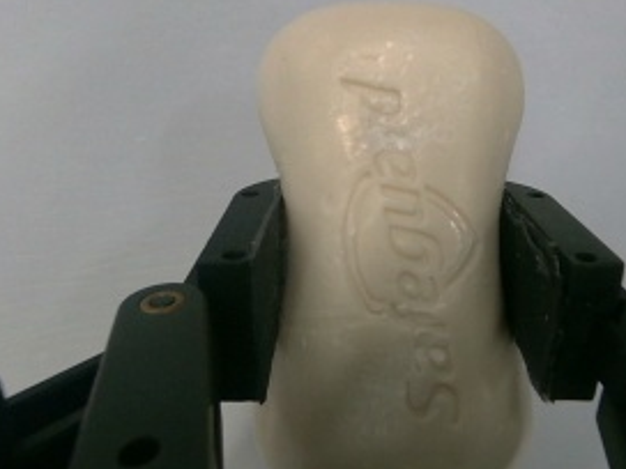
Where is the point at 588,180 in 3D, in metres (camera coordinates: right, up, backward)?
(0.081, 0.016, -0.140)

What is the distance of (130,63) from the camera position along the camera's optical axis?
0.148m

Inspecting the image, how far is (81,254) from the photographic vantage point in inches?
5.74

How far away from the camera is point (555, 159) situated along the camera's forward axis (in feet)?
0.461

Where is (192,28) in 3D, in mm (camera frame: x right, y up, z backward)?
(-35, 60, -148)

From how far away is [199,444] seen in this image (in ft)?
0.171

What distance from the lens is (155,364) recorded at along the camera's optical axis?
0.210 feet

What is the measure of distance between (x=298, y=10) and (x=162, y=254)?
3.17 inches

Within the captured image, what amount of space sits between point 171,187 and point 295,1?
65mm

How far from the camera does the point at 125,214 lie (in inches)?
5.75

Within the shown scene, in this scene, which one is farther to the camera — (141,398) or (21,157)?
(21,157)

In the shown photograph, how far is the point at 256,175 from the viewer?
145 mm

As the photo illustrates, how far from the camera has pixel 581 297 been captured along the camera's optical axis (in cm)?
7.1

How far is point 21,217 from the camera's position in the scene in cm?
14.8

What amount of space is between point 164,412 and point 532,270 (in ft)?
0.199

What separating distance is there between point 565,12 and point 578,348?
0.114 meters

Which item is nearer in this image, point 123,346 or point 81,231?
point 123,346

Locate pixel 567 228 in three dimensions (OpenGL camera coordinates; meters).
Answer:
(0.043, 0.001, -0.081)
